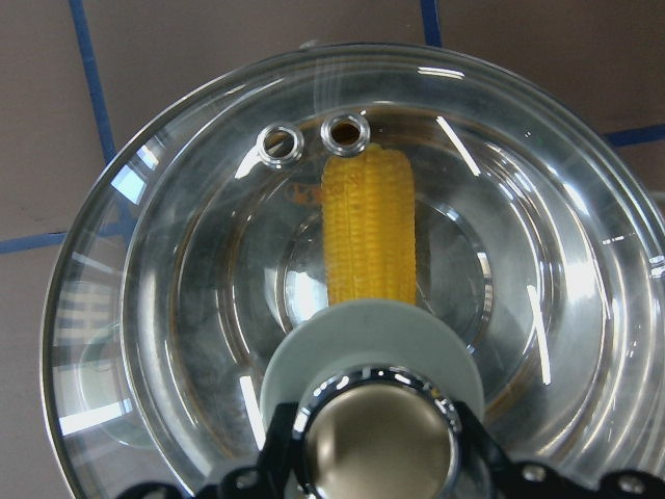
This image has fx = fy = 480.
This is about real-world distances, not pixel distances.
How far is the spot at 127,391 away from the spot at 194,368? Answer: approx. 3.2 cm
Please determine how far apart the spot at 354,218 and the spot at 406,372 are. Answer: approx. 11.7 cm
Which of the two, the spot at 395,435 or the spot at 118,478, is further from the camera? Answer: the spot at 118,478
